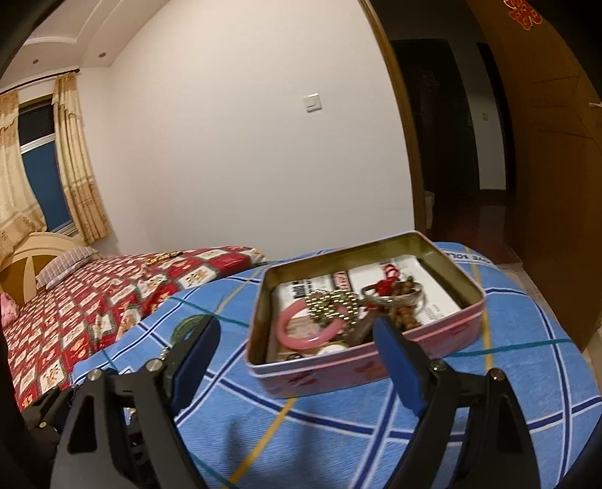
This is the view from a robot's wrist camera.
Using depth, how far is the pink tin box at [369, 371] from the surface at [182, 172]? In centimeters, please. 178.6 cm
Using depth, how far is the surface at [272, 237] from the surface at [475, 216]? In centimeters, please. 198.0 cm
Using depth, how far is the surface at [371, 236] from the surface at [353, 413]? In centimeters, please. 122.9 cm
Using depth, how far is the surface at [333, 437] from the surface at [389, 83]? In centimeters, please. 129.1 cm
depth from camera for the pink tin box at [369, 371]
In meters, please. 0.149 m
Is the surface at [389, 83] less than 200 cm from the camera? yes
